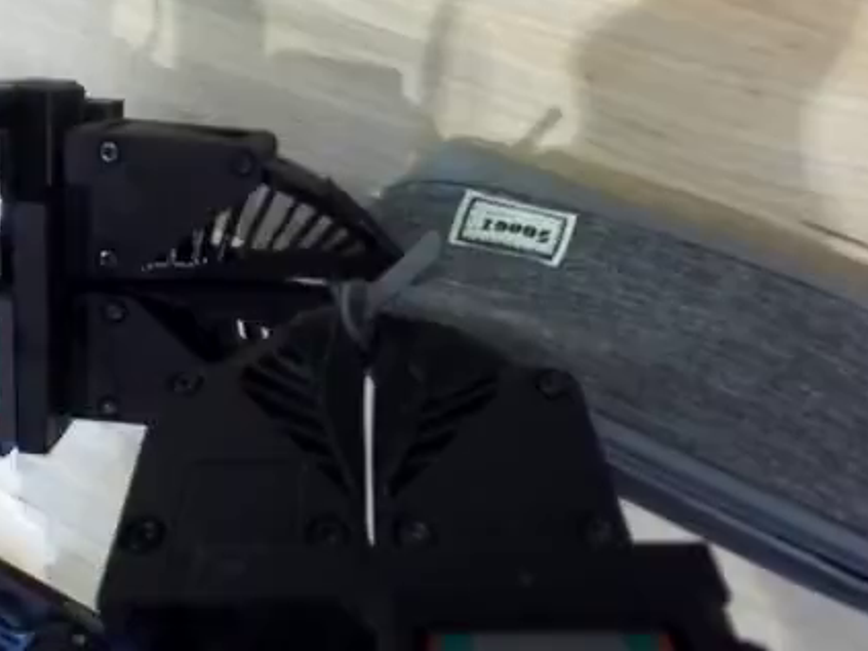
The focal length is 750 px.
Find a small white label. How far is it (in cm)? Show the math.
Pixel: (503, 226)
Edges: (456, 215), (568, 241)
Apparent size = sqrt((568 - 456)^2 + (241 - 215)^2) = 115 px
Real size ≈ 3.6 cm
Distance from the camera = focal length * real size / apparent size = 750 * 3.6 / 115 = 23.5 cm
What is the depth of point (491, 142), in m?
0.278
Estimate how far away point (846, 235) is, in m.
0.247
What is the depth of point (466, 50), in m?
0.270
